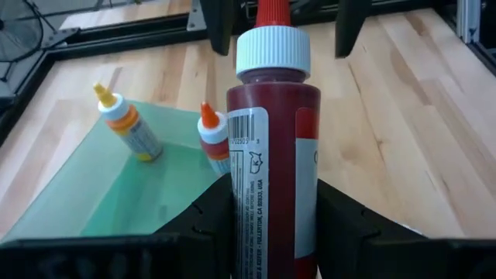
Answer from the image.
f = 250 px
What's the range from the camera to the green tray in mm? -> It's 307 mm away.
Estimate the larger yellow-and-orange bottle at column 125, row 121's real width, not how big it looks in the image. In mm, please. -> 33 mm or so.
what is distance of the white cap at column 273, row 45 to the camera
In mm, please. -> The camera is 81 mm from the white cap at column 273, row 45.
